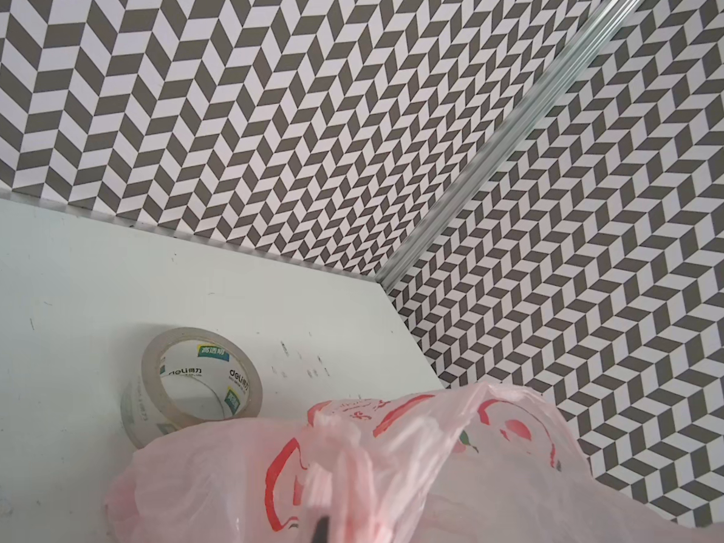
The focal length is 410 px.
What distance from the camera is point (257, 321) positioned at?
48.3 centimetres

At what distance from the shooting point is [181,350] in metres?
0.334

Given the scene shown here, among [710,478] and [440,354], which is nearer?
[710,478]

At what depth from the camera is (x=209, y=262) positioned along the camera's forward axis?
501 mm

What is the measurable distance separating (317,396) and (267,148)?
0.968 feet

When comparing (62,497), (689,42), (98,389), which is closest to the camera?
(62,497)

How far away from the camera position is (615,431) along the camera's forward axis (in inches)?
23.52

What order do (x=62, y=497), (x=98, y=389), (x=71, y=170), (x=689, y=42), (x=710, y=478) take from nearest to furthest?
(x=62, y=497), (x=98, y=389), (x=71, y=170), (x=710, y=478), (x=689, y=42)

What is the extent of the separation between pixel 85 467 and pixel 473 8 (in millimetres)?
603

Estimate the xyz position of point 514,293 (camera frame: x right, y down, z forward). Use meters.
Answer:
(0.247, 0.036, 0.700)

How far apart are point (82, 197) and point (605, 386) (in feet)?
2.355

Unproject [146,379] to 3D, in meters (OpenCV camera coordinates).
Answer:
(-0.159, 0.076, 0.281)

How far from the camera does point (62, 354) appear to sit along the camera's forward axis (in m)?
0.301

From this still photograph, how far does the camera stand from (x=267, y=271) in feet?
1.866

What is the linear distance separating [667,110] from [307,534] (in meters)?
0.703

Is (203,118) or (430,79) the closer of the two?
(203,118)

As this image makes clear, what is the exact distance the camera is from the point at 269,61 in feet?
1.478

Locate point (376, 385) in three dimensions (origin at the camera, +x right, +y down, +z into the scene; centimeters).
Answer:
(1.8, 14.9, 55.1)

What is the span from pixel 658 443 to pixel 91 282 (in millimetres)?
710

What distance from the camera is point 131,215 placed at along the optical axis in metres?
0.476

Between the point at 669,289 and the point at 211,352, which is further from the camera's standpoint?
the point at 669,289

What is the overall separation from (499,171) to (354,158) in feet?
0.902

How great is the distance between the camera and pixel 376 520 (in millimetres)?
85
